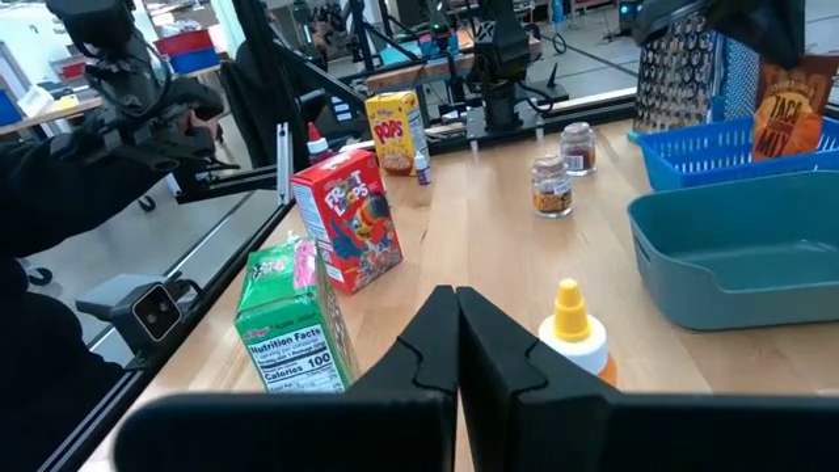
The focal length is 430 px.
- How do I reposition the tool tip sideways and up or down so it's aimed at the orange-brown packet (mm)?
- right 304 mm / up 43 mm
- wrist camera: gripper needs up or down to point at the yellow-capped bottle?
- down
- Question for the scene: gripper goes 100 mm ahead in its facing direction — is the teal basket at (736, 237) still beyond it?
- yes
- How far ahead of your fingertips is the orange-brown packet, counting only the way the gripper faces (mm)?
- approx. 279 mm
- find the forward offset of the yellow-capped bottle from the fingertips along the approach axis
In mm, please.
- approx. 51 mm
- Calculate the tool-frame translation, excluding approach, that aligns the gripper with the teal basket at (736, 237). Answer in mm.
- right 240 mm / down 64 mm
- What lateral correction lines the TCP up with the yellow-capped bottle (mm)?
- right 52 mm
